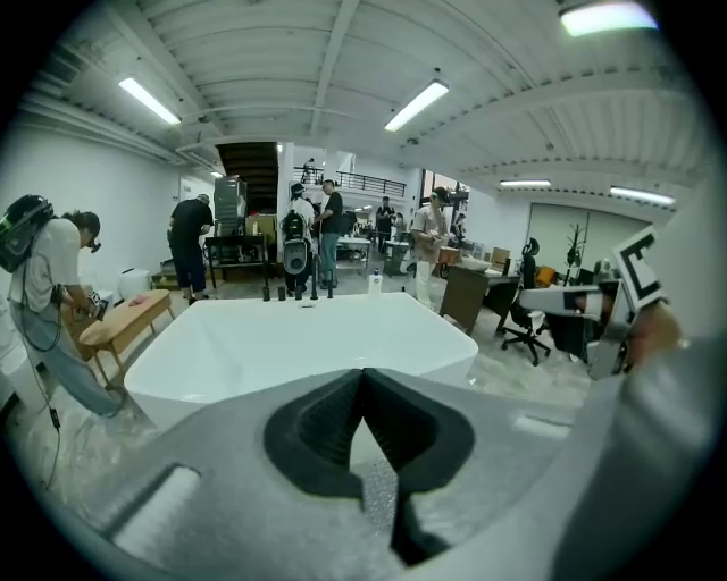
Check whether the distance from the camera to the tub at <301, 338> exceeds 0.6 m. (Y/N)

Y

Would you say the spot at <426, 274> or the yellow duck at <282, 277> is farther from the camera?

no yellow duck in this image

